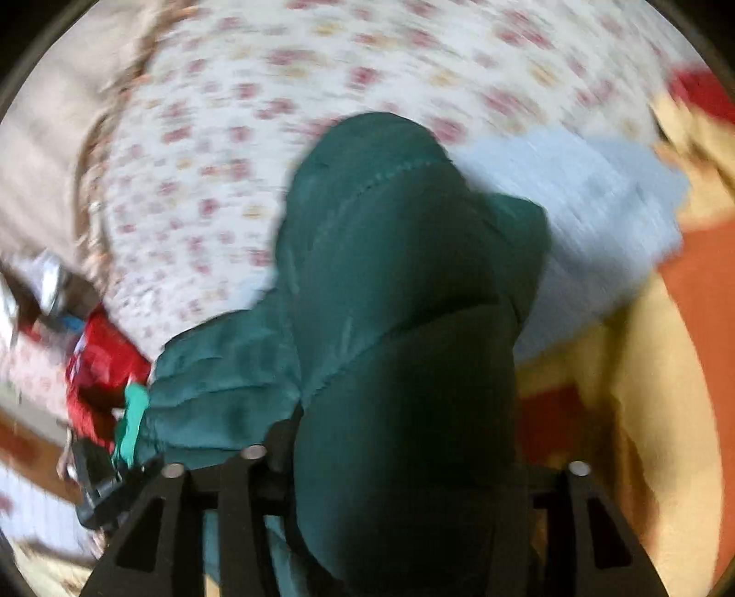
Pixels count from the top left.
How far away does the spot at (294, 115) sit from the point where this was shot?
About 20.5 centimeters

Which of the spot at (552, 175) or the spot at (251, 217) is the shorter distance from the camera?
The spot at (552, 175)

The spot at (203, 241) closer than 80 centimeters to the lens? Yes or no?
Yes

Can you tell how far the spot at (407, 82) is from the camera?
About 16.9 centimeters

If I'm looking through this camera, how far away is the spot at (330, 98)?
About 18.9 centimeters

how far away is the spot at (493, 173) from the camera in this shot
About 19.1 centimeters

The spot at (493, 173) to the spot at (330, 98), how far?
About 15.5 centimeters

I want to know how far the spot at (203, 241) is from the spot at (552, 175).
About 41.8 centimeters

